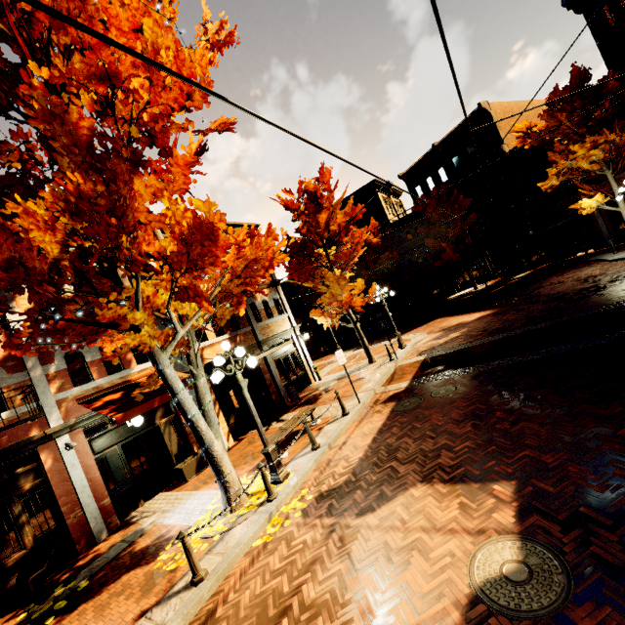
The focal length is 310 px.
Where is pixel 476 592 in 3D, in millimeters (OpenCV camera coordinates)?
(1810, 3095, 3457)

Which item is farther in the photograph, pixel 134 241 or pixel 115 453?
pixel 115 453

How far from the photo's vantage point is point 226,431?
492 inches

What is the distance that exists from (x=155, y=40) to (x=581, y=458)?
1087 centimetres

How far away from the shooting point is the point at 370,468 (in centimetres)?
684

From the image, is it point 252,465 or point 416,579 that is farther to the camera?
point 252,465

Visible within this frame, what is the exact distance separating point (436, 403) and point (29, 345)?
9.23 meters

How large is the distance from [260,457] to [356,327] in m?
8.50

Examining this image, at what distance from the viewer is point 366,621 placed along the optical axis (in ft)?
12.0

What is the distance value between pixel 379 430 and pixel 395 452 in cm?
147

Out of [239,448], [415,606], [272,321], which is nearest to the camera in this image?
[415,606]

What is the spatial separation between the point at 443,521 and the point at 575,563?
159 centimetres

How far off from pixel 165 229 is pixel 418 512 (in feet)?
20.8

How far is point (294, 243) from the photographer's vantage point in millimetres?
14227

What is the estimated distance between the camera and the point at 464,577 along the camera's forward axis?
3678mm

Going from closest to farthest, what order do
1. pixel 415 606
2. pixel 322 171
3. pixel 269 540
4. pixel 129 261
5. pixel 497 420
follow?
pixel 415 606
pixel 129 261
pixel 269 540
pixel 497 420
pixel 322 171

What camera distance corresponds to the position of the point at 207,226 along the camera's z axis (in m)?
5.36

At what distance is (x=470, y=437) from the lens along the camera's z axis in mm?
6438

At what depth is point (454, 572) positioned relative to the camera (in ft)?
12.4

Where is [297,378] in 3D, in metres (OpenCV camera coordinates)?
(-0.82, 3.58, 16.98)

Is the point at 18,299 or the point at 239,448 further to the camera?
the point at 239,448

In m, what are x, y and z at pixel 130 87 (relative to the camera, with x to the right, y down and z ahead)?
(-2.97, -3.67, 5.09)

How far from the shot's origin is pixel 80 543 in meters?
8.42
